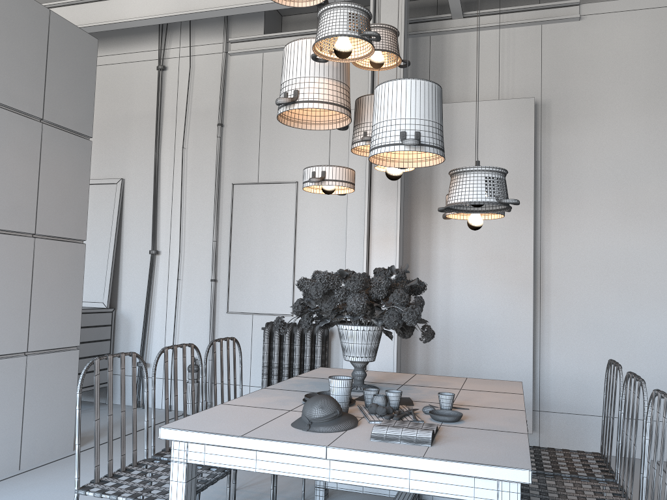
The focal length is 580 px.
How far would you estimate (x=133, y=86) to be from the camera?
6.43m

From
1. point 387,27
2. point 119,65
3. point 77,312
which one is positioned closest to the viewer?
point 387,27

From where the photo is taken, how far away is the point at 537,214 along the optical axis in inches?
199

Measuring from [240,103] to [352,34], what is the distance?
3.65 m

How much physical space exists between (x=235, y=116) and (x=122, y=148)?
1.39 meters

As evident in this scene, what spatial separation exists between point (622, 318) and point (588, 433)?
3.28 feet

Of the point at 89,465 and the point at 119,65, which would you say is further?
the point at 119,65

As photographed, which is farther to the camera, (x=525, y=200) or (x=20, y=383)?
(x=525, y=200)

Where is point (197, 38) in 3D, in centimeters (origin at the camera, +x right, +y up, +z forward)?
(-147, 229, 623)

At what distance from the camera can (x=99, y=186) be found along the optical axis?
643 cm

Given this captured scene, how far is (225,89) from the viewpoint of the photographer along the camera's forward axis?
19.9ft

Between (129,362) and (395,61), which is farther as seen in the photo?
(129,362)

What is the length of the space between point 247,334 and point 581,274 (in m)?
3.16

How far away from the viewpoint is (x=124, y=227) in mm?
6319

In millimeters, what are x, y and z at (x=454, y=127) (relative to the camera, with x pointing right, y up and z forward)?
(1086, 1091, 5162)

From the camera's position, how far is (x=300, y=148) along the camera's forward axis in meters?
5.77

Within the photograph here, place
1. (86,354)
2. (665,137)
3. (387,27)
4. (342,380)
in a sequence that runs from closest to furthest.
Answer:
(342,380) → (387,27) → (665,137) → (86,354)

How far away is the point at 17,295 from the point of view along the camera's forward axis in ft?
12.8

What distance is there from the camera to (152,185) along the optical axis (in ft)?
20.5

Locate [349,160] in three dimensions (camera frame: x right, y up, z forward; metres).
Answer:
(0.15, 0.84, 5.43)

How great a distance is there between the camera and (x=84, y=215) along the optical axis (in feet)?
14.8

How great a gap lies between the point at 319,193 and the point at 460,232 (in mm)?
1842

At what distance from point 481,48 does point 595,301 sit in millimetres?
2481
